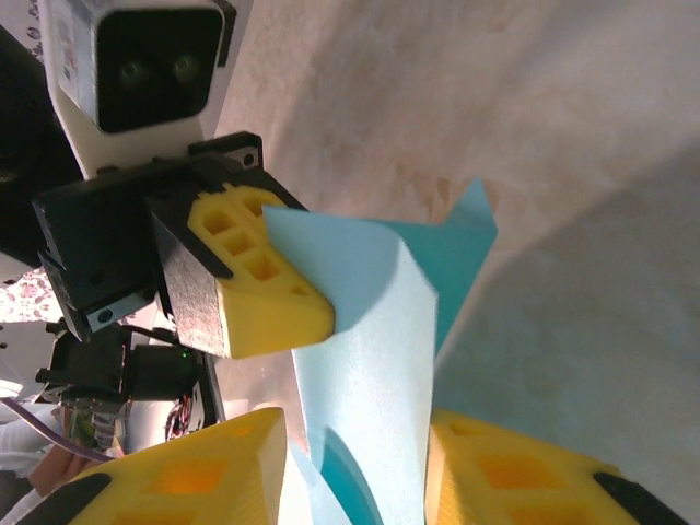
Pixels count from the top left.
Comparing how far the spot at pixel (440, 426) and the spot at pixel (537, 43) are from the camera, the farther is the spot at pixel (537, 43).
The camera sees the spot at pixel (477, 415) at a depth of 15.9 cm.
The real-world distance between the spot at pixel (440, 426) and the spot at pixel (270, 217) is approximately 8.9 cm.
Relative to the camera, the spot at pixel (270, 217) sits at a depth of 14.3 cm.
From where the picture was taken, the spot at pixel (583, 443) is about 12.6 cm away.
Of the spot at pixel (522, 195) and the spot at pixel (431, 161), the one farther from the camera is the spot at pixel (431, 161).
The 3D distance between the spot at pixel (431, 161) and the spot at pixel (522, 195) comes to 5.8 cm.
